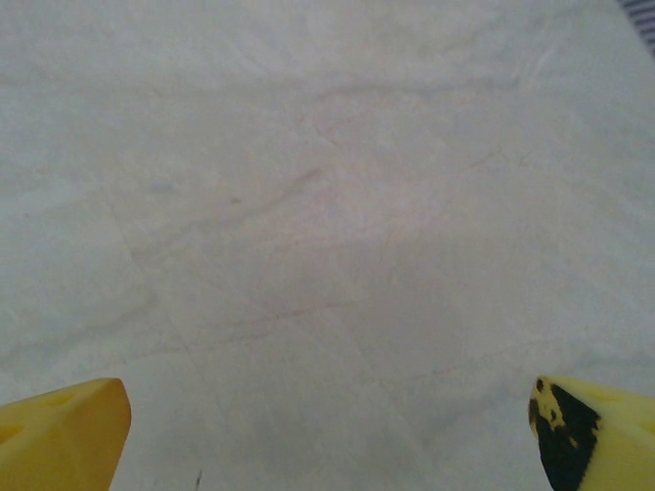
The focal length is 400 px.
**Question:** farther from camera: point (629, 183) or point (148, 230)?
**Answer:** I think point (629, 183).

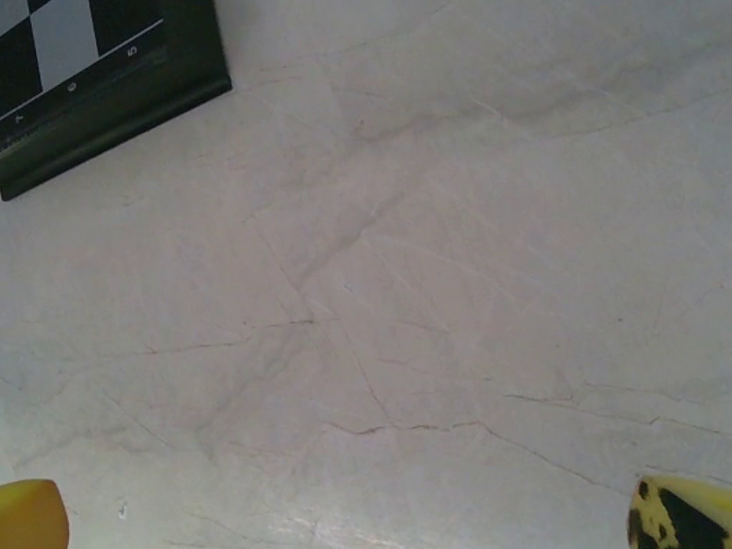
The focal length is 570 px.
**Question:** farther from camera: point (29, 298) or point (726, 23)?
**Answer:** I think point (29, 298).

